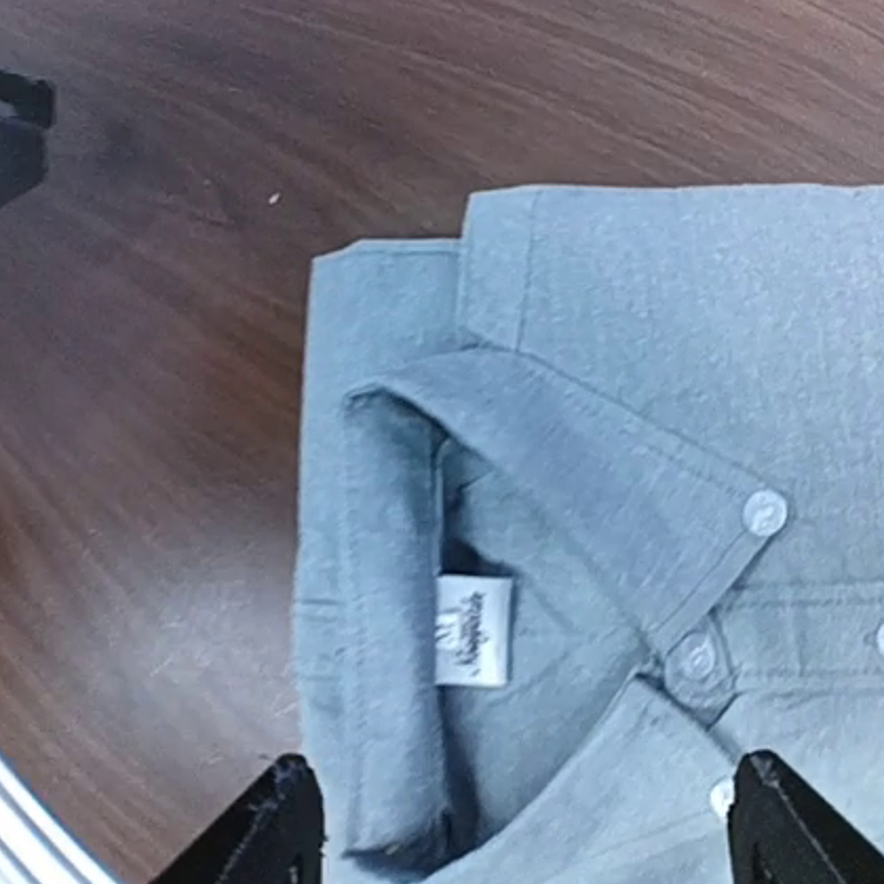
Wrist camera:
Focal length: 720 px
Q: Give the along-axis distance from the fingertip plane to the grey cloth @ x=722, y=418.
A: 110 mm
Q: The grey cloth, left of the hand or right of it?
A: right
